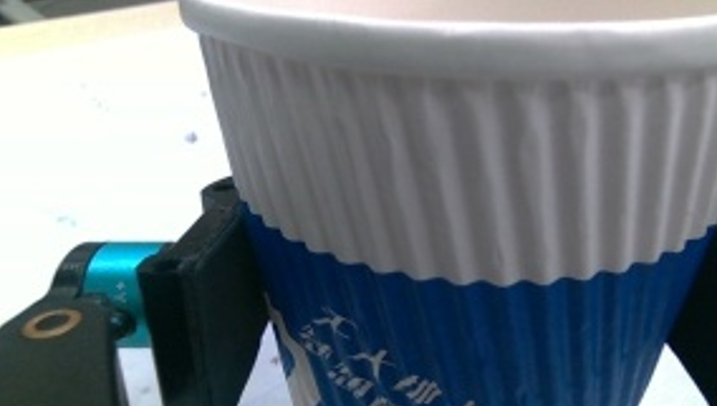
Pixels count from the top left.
What is the true 3D distance from pixel (152, 117) to the blue-and-white ribbed paper cup at (488, 213), in inches?

8.4 inches

What's the depth of the blue-and-white ribbed paper cup at (488, 213) in this frame, in inches?

2.1 inches

What's the depth of pixel (124, 23) in this frame, in inches?

11.8 inches

Camera distance of pixel (152, 117), in inches?

9.4 inches

is pixel (261, 288) more distant from the lens than pixel (639, 112)
(yes/no)

yes

Say the depth of pixel (13, 117). In inches, please.

9.1 inches

Need depth of pixel (619, 61) from the camera. In inches, please.

1.7 inches

